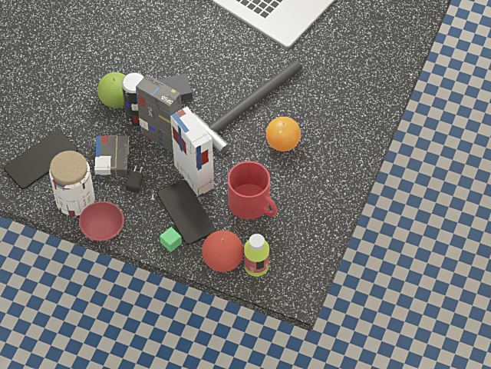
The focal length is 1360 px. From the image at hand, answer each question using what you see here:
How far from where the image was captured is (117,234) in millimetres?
2827

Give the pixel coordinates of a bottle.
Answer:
[256,255]

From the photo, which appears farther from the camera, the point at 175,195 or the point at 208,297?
the point at 208,297

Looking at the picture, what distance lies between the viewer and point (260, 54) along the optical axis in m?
3.067

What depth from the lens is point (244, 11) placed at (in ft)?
10.223

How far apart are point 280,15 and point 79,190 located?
671mm

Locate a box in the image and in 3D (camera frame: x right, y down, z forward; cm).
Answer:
(112, 156), at (-28.3, -5.9, 289.2)

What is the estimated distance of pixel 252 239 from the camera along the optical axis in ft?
8.859

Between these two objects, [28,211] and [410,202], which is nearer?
[28,211]

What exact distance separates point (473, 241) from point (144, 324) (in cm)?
90.3

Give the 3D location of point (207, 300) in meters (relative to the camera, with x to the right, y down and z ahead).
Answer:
(-0.099, 0.301, 3.545)

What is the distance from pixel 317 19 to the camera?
311.7 centimetres

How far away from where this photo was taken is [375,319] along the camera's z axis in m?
3.517

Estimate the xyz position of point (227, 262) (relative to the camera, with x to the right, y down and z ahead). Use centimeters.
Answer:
(-3.6, 15.6, 272.9)

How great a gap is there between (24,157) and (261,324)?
889 millimetres

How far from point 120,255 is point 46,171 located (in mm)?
258

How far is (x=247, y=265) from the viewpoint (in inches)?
108.41

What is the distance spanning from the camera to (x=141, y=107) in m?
2.859

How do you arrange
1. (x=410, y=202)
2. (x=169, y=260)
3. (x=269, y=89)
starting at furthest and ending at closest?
1. (x=410, y=202)
2. (x=269, y=89)
3. (x=169, y=260)
